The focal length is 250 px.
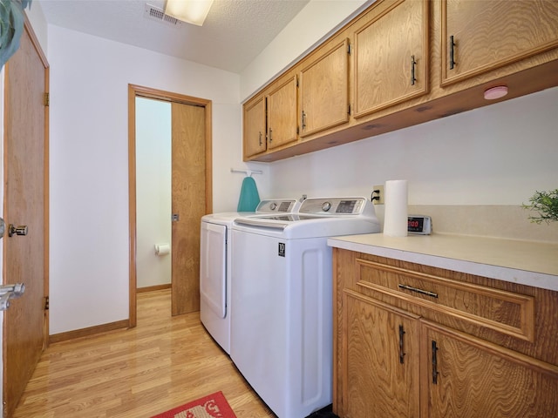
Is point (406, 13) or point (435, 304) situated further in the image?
point (406, 13)

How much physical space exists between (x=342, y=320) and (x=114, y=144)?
7.47 feet

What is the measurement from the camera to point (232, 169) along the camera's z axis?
8.97ft

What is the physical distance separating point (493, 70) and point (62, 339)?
3129 mm

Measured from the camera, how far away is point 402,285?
0.94 metres

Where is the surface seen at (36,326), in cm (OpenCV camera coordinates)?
(-164, 80, 171)

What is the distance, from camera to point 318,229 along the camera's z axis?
4.08 feet

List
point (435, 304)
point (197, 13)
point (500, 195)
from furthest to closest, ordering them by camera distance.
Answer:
point (197, 13) → point (500, 195) → point (435, 304)

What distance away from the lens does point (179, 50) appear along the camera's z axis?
2.33 m

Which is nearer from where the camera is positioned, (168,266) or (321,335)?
(321,335)

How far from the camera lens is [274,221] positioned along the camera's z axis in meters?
1.33

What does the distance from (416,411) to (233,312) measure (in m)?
1.09

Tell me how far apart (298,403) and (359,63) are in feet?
5.83

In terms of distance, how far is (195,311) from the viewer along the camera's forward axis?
8.46 ft

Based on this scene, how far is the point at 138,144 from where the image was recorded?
311cm

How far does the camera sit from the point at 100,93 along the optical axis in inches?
84.5

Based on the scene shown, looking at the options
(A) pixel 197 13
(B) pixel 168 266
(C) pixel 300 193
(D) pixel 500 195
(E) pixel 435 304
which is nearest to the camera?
(E) pixel 435 304

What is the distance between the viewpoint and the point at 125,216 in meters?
2.24

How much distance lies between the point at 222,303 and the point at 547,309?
5.23ft

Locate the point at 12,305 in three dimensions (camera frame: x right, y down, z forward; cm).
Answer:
(-140, 51, 133)

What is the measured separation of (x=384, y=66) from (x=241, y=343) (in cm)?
174

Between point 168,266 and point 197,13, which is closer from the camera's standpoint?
point 197,13

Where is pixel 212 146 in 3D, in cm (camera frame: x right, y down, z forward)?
(-70, -65, 263)
